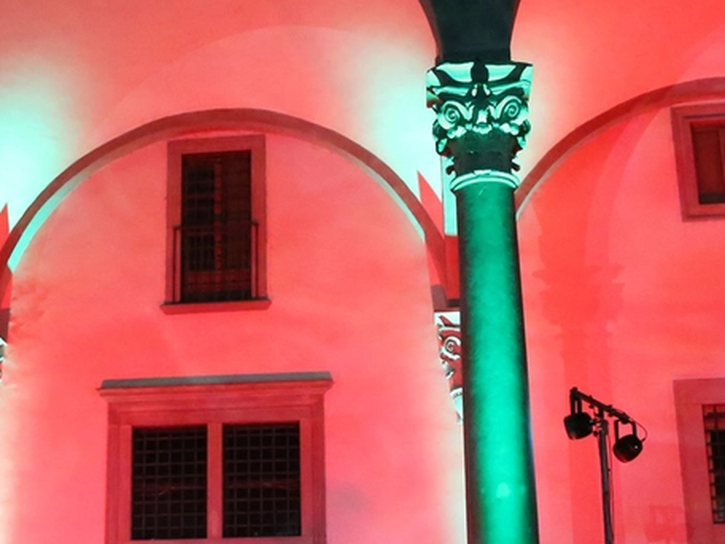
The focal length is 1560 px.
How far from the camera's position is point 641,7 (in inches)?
514

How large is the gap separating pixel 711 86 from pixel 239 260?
4.41 meters

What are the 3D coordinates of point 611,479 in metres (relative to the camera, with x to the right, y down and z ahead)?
(2.08, 1.76, 13.74)

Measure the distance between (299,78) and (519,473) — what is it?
6468 millimetres

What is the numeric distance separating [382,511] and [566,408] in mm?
1819

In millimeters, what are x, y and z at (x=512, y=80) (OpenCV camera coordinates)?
(818, -1063, 8884)

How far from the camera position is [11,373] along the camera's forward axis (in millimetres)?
14124

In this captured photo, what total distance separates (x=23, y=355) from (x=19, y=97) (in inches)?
94.7

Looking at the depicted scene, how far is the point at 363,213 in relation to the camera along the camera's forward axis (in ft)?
47.3

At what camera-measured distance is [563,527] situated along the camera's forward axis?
1335 centimetres

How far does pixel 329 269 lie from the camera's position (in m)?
14.2

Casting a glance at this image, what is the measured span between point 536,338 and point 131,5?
4515 millimetres

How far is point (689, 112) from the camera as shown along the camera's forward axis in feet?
47.4

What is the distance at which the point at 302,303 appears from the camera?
14.2 m

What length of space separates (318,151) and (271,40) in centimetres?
150

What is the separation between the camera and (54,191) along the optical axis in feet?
47.2

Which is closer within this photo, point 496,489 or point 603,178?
point 496,489

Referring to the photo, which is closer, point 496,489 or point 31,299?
point 496,489

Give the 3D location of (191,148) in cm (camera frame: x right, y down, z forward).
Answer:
(-161, -117, 1473)

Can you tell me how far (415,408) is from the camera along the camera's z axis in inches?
540
